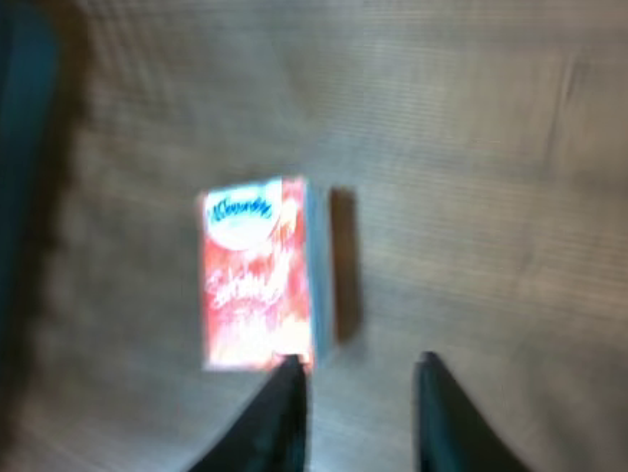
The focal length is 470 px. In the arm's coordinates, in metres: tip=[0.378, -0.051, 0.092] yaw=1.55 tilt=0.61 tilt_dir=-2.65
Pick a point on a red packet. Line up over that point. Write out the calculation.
Red packet: pixel (269, 320)
Where the gripper would land: (440, 313)
Gap right in the picture: about -0.062 m
Gap up in the picture: about -0.002 m
Picture right, in the arm's axes = (cos(yaw), sin(yaw)) = (cos(1.55), sin(1.55)) = (0.021, 1.000)
Picture up, in the arm's axes = (-sin(yaw), cos(yaw)) = (-1.000, 0.021)
Move = gap right * picture right + gap up * picture up = -0.062 * (0.021, 1.000) + (-0.002) * (-1.000, 0.021) = (0.001, -0.062) m
Goal = tip + move = (0.378, -0.051) + (0.001, -0.062) = (0.379, -0.113) m
Length of the move = sqrt(0.001^2 + (-0.062)^2) = 0.062 m
Lined up before moving (within 0.02 m)? 0.062 >= 0.02, so no
